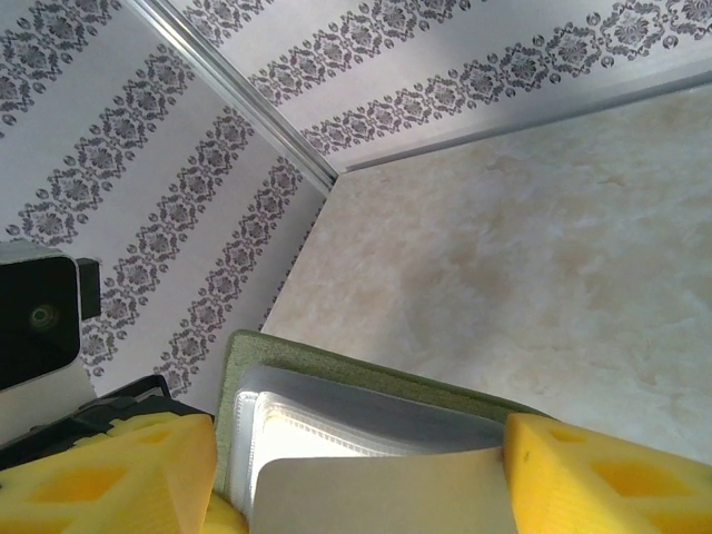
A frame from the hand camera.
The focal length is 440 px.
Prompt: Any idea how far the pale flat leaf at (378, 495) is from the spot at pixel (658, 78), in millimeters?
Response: 587 millimeters.

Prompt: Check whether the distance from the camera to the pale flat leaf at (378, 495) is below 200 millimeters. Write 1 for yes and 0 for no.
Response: 1

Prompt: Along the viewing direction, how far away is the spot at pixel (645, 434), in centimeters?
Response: 32.5 centimeters.

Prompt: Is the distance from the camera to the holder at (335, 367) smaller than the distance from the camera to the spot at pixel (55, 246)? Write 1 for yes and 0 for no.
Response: 1

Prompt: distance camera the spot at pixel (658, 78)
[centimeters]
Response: 48.8 centimeters.

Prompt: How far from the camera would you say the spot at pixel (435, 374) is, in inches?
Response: 18.7 inches.

